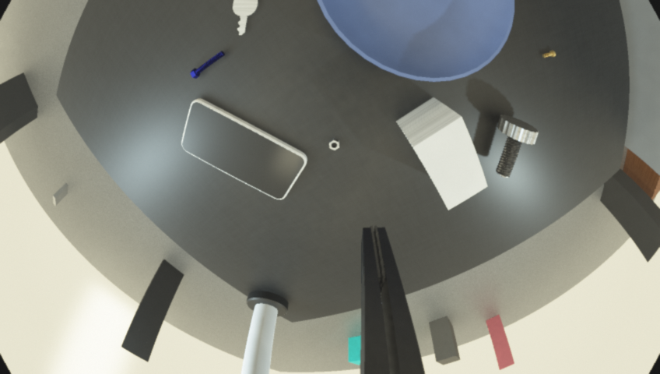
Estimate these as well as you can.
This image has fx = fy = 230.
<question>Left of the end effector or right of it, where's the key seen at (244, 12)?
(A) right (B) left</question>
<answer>(B)</answer>
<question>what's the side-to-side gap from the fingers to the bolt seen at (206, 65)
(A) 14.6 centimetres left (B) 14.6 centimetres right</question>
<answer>(A)</answer>
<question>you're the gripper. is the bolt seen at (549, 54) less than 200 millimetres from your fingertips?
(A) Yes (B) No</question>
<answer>(B)</answer>
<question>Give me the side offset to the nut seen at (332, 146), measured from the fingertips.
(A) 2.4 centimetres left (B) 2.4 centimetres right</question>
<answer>(A)</answer>
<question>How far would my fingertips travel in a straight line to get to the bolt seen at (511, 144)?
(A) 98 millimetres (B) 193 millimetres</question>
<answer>(B)</answer>
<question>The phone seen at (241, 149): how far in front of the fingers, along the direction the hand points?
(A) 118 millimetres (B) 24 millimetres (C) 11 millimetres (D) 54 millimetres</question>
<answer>(A)</answer>
